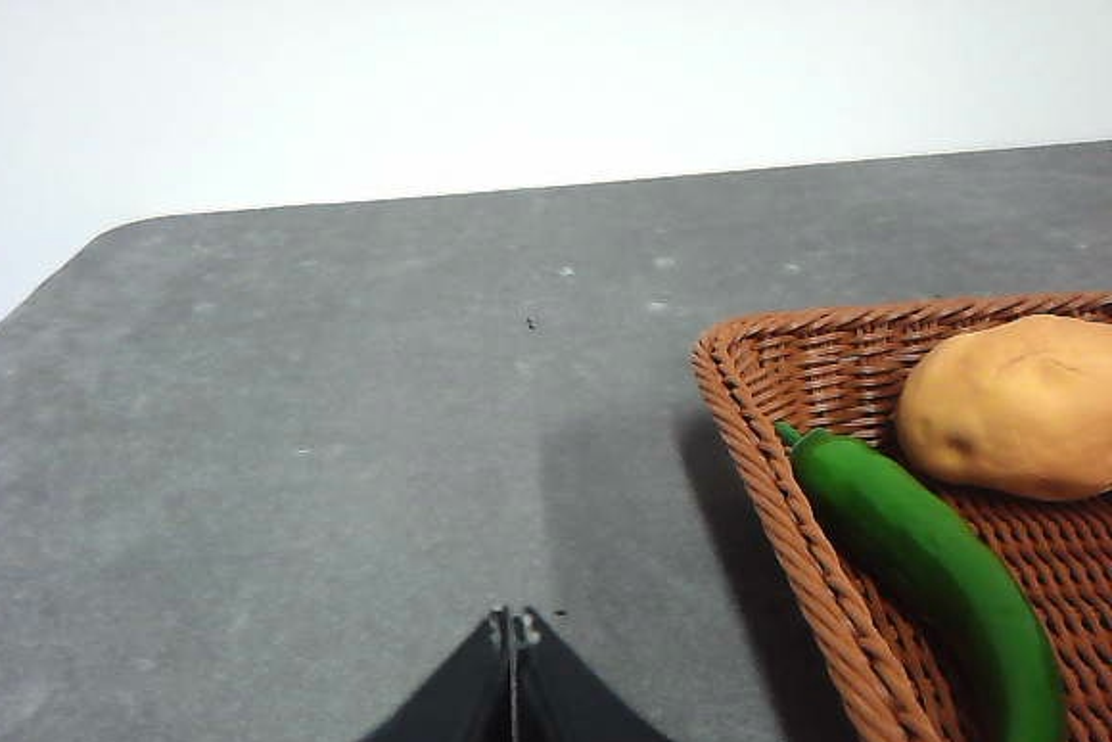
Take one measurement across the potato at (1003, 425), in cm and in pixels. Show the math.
True size ≈ 5.7 cm
Endpoints: (1003, 324), (1003, 489)
Size in pixels = 489 - 324 = 165 px
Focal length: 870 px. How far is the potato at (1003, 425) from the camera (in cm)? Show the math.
Depth = focal length × true size / size in pixels = 870 × 5.7 / 165 = 30.1 cm
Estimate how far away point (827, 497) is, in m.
0.285
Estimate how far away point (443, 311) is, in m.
0.537
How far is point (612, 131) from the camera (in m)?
0.721
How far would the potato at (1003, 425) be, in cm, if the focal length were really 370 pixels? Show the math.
Depth = focal length × true size / size in pixels = 370 × 5.7 / 165 = 12.8 cm
